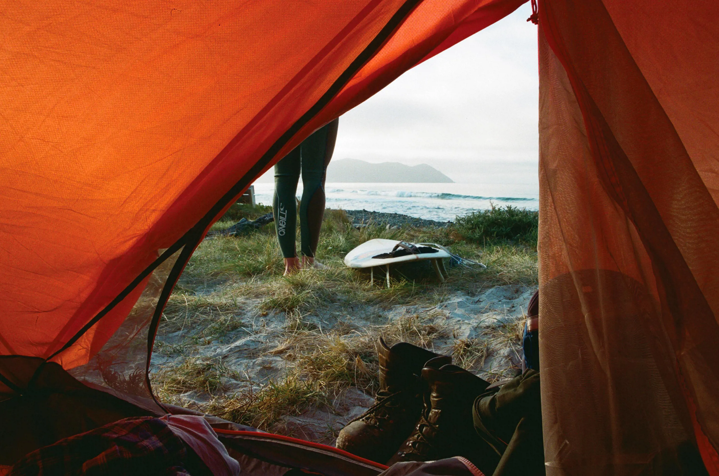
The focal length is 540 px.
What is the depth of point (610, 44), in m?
0.811
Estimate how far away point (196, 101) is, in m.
0.862
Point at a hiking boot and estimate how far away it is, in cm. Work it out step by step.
Location: (390, 403)
Edges: (362, 456), (418, 347)
Apparent span = √((418 − 362)² + (456 − 347)²) = 123 px
True span ≈ 25.0 cm
Depth = focal length × true span / apparent span = 540 × 25.0 / 123 = 109.8 cm
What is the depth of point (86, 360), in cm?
102.7
